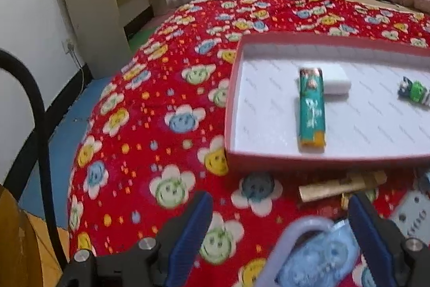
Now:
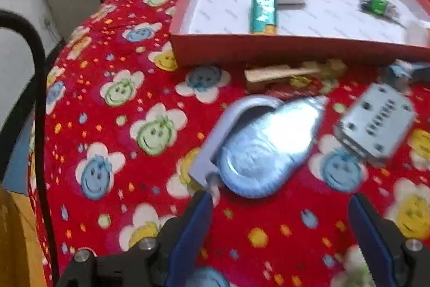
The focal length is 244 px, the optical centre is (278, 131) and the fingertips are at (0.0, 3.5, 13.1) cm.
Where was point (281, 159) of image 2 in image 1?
[330, 274]
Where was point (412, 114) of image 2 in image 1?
out of view
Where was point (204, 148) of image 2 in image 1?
[266, 267]
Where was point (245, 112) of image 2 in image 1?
[302, 235]
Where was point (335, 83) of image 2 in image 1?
[376, 193]
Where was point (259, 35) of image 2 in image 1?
[313, 158]
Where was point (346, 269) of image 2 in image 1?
out of view
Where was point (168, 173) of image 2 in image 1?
[230, 281]
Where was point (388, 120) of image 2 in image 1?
[420, 231]
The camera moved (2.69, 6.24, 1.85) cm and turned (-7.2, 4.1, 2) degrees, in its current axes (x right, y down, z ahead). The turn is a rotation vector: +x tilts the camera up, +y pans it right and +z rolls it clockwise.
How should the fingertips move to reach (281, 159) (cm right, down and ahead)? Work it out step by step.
Same point in image 1: (330, 274)
Lens distortion: too large to triangulate
Estimated depth ≈ 13.9 cm
Right of the camera = (x - centre x) × depth / focal length = (281 - 278) × 13.9 / 244 = 0.2 cm
Down from the camera = (y - centre y) × depth / focal length = (159 - 131) × 13.9 / 244 = 1.6 cm
From the fingertips = (right, down, depth) - fingertips = (0.2, 1.6, 13.9) - (0.0, 3.5, 13.1) = (0.2, -1.9, 0.8) cm
Is that point where the fingertips would close? maybe
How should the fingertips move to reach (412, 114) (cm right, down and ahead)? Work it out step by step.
Same point in image 1: out of view, so can't triangulate
Estimated depth ≈ 16.2 cm
Right of the camera ≈ 10.0 cm
Down from the camera ≈ -1.3 cm
From the fingertips = (right, down, depth) - fingertips = (10.0, -1.3, 16.2) - (0.0, 3.5, 13.1) = (10.0, -4.8, 3.1) cm
Is that point where the fingertips would close? no
